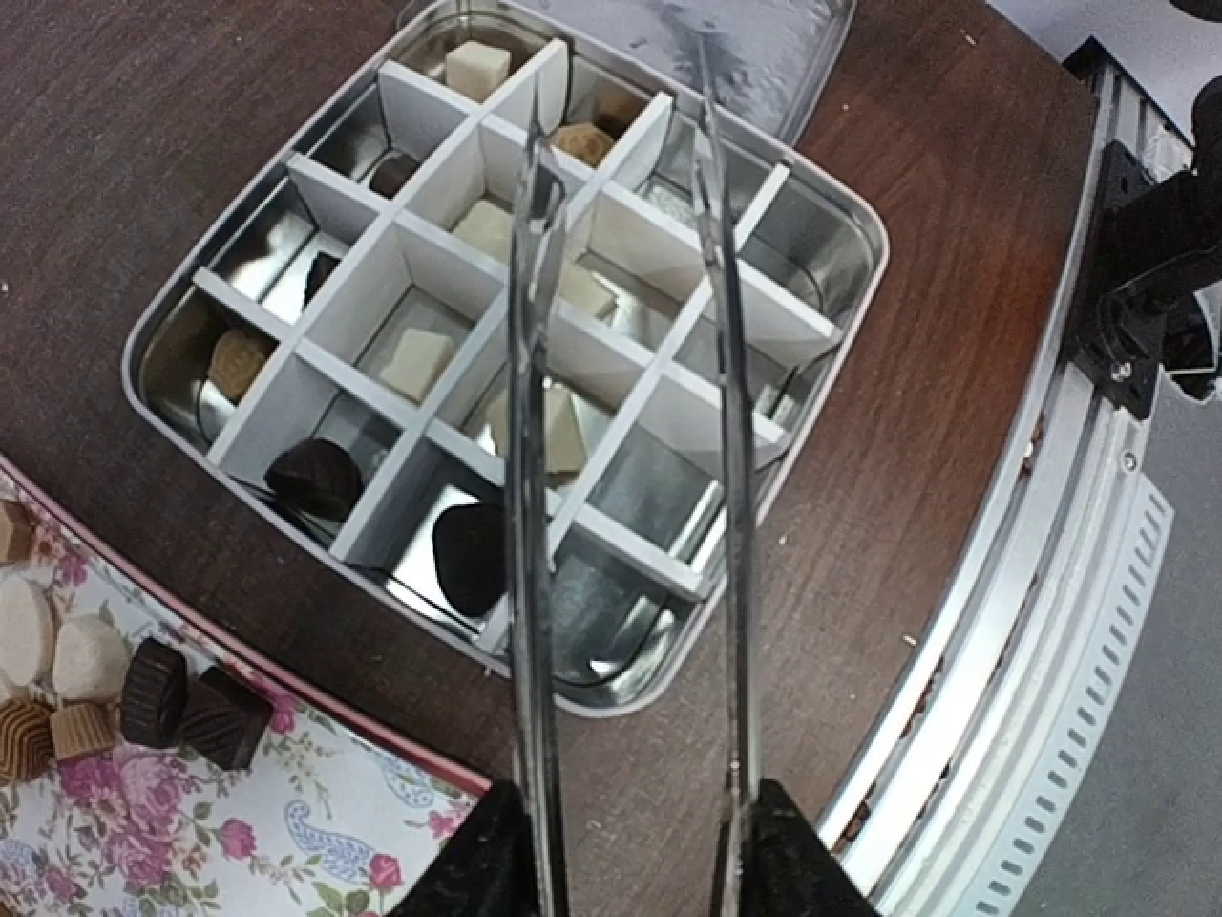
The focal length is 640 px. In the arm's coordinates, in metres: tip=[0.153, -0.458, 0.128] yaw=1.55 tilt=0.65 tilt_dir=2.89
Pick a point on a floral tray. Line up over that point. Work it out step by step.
Floral tray: pixel (333, 822)
Going straight down, the gripper lands at: (574, 703)
Gap right in the picture ~ -0.083 m
Gap up in the picture ~ -0.045 m
Picture right, in the arm's axes = (cos(yaw), sin(yaw)) = (cos(1.55), sin(1.55)) = (0.021, 1.000)
Picture up, in the arm's axes = (-sin(yaw), cos(yaw)) = (-1.000, 0.021)
Move = gap right * picture right + gap up * picture up = -0.083 * (0.021, 1.000) + (-0.045) * (-1.000, 0.021) = (0.043, -0.084) m
Target = tip + move = (0.153, -0.458) + (0.043, -0.084) = (0.196, -0.542) m
Distance to move = sqrt(0.043**2 + (-0.084)**2) = 0.094 m
Already lined up (within 0.02 m)? 0.094 >= 0.02, so no
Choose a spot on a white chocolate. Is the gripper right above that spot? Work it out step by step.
White chocolate: pixel (478, 67)
Going straight down, the gripper lands at: (574, 703)
Gap right in the picture ~ -0.047 m
Gap up in the picture ~ 0.218 m
Picture right, in the arm's axes = (cos(yaw), sin(yaw)) = (cos(1.55), sin(1.55)) = (0.021, 1.000)
Picture up, in the arm's axes = (-sin(yaw), cos(yaw)) = (-1.000, 0.021)
Move = gap right * picture right + gap up * picture up = -0.047 * (0.021, 1.000) + 0.218 * (-1.000, 0.021) = (-0.219, -0.042) m
Target = tip + move = (0.153, -0.458) + (-0.219, -0.042) = (-0.066, -0.500) m
Distance to move = sqrt((-0.219)**2 + (-0.042)**2) = 0.223 m
Lined up (within 0.02 m)? 0.223 >= 0.02, so no
